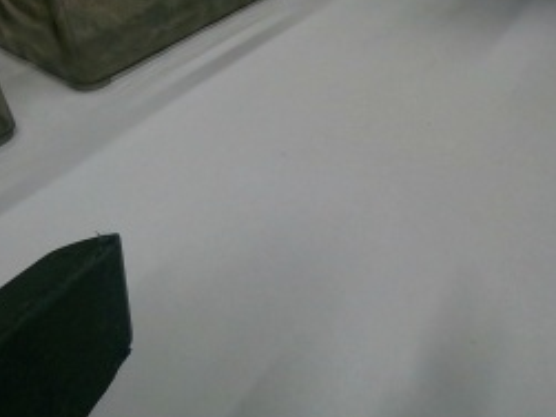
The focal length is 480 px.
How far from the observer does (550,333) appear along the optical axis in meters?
0.15

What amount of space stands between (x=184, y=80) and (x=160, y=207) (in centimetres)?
8.1

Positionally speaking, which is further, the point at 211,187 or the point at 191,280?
the point at 211,187

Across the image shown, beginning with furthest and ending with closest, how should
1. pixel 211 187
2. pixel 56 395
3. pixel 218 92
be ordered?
pixel 218 92 → pixel 211 187 → pixel 56 395

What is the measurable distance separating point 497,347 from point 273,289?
2.86 inches

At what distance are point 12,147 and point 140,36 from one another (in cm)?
7.7

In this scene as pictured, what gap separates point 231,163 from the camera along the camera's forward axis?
19.4cm

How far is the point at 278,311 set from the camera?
150mm

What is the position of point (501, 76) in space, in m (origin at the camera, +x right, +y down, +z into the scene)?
(0.121, -0.071, 0.251)

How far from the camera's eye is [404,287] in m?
0.16

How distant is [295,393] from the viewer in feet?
0.43

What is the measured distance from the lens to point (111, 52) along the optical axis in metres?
0.22

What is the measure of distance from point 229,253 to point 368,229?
5.1 cm

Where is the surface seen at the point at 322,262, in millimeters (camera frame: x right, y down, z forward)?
(15, 19, 163)

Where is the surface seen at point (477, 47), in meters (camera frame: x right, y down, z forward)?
(0.116, -0.093, 0.271)

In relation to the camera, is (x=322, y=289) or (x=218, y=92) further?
(x=218, y=92)

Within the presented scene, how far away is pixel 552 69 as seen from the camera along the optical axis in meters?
0.26

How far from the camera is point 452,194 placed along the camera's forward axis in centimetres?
18.8

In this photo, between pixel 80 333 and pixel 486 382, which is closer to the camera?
pixel 80 333

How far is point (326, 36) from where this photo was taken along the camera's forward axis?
26.7 centimetres

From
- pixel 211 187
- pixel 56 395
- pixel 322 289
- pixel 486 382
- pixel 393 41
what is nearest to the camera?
pixel 56 395

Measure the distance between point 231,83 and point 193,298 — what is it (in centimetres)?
11.8

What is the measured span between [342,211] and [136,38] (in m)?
0.13
